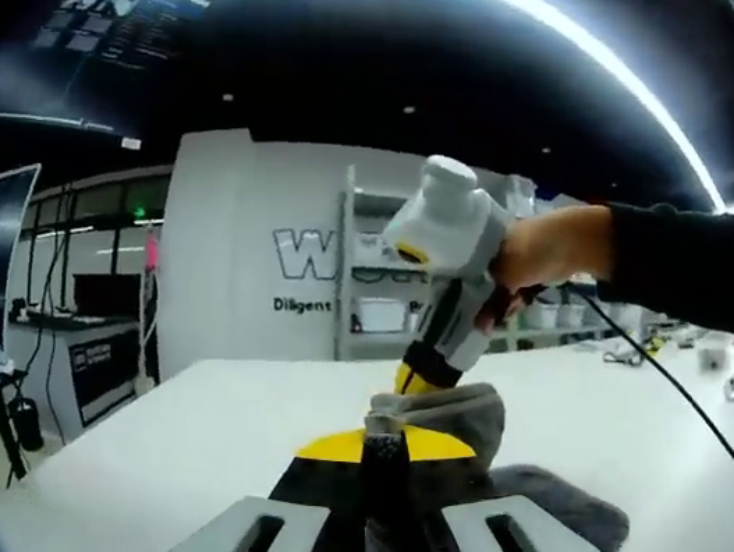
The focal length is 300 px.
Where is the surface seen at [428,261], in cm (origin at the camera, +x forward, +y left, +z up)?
(20.6, -4.3, 1.1)

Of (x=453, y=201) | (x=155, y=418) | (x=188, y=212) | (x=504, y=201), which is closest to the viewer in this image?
(x=453, y=201)

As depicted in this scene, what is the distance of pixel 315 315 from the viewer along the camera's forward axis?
2724 mm

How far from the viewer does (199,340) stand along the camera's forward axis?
7.555 feet

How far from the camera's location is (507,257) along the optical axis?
19.3 centimetres

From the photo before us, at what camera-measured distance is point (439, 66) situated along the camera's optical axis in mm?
1853

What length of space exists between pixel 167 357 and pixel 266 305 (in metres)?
1.09

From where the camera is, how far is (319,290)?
2.75 metres

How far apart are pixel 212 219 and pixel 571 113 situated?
354.9 centimetres

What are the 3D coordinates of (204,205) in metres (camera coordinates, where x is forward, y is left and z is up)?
(2.412, 1.514, 0.674)

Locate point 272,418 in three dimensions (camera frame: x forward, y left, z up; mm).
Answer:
(473, 175, -254)

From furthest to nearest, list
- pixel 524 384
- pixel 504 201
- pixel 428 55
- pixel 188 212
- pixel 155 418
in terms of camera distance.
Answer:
pixel 504 201 → pixel 188 212 → pixel 428 55 → pixel 524 384 → pixel 155 418

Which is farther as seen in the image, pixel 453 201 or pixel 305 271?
pixel 305 271

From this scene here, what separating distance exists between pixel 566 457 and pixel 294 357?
258.6cm

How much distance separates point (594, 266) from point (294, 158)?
301.4 cm

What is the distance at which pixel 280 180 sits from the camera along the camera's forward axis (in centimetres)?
274.3

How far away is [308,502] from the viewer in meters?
0.06

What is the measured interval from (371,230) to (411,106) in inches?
49.41

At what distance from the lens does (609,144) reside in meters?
2.29

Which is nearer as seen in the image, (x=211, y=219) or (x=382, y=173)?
(x=211, y=219)

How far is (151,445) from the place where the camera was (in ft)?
0.96

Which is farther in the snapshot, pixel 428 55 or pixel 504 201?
pixel 504 201
